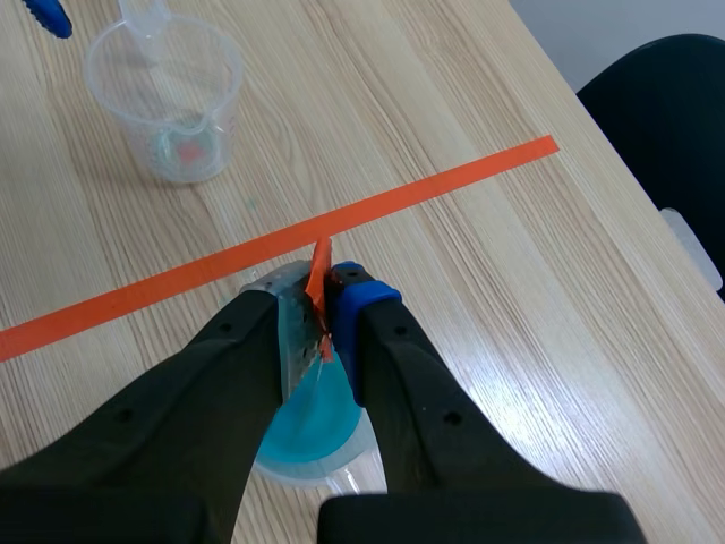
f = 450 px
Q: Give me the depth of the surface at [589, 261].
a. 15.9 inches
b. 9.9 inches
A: a
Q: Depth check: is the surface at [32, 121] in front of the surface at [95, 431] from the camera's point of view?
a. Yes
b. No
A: b
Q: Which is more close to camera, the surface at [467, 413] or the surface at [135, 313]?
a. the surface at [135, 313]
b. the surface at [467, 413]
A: b
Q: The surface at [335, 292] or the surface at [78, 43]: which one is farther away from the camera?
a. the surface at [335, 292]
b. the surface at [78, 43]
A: b
